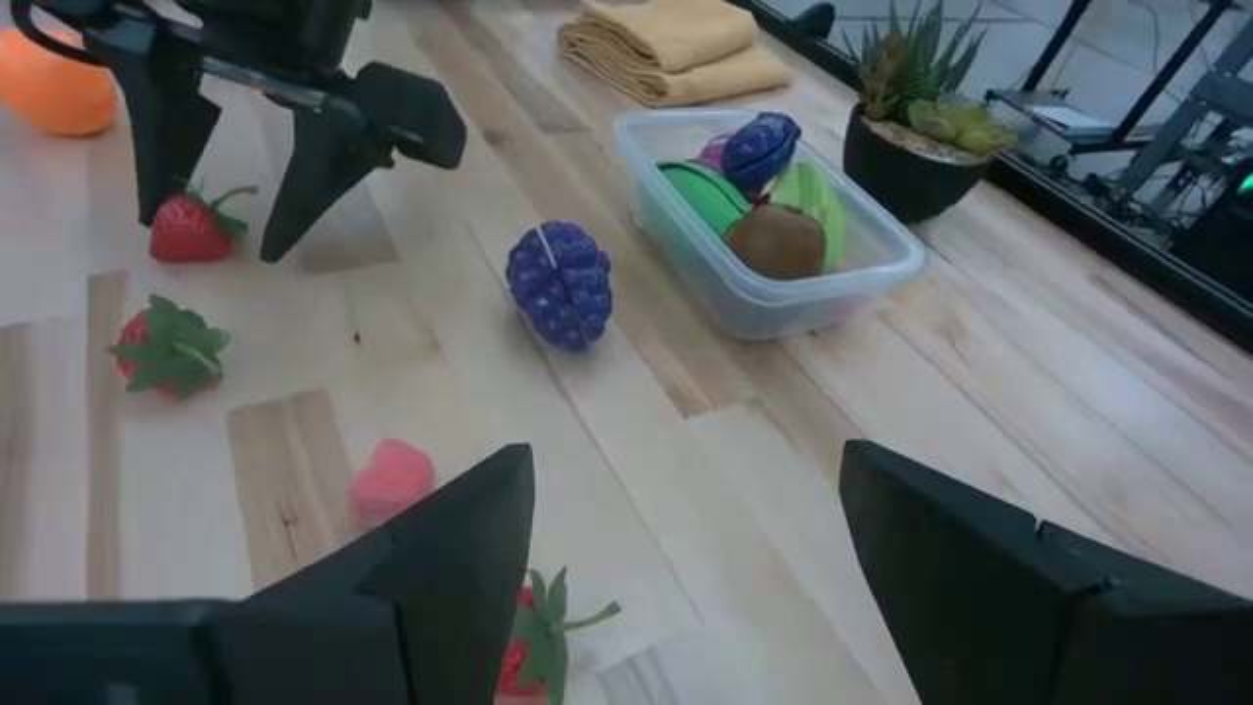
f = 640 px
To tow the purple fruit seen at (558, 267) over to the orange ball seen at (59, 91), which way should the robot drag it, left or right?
left
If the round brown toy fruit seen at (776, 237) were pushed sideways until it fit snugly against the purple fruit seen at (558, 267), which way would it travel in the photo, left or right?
left
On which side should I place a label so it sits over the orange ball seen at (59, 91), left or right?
left
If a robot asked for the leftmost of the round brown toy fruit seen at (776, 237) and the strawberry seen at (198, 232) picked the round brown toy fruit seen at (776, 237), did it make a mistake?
yes
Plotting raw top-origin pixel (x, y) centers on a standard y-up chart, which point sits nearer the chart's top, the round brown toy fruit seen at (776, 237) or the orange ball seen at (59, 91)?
the round brown toy fruit
